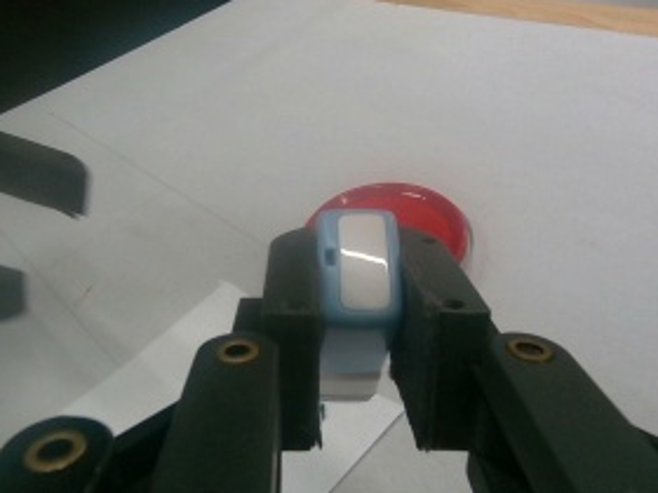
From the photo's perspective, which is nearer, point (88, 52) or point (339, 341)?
point (339, 341)

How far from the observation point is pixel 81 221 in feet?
1.012

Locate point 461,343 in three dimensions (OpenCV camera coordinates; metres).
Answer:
(0.019, 0.014, 0.075)

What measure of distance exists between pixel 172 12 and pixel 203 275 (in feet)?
2.495

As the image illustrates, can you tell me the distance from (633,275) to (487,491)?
18.2cm

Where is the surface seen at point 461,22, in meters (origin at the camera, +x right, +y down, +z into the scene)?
(0.111, -0.188, 0.429)

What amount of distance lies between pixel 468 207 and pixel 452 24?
9.22 inches

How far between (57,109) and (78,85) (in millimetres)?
41

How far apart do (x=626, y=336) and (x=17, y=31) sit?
822 millimetres

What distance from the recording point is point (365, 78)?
38.2 centimetres

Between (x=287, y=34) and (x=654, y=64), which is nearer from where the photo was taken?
(x=654, y=64)

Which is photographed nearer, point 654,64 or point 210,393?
point 210,393

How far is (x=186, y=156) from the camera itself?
0.345 metres

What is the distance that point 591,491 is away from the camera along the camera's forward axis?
0.159ft

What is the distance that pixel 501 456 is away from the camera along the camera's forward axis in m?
0.069

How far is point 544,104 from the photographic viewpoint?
0.320m

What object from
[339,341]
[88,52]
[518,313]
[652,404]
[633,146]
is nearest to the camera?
[339,341]

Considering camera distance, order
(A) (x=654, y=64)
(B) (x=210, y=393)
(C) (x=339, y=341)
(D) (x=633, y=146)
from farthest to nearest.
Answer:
1. (A) (x=654, y=64)
2. (D) (x=633, y=146)
3. (C) (x=339, y=341)
4. (B) (x=210, y=393)

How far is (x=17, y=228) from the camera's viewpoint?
1.029ft

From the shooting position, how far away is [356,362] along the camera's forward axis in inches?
3.75

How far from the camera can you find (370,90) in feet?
1.210

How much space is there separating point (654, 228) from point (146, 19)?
2.734ft

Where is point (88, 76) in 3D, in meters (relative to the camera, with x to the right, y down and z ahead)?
(-0.229, -0.162, 0.472)
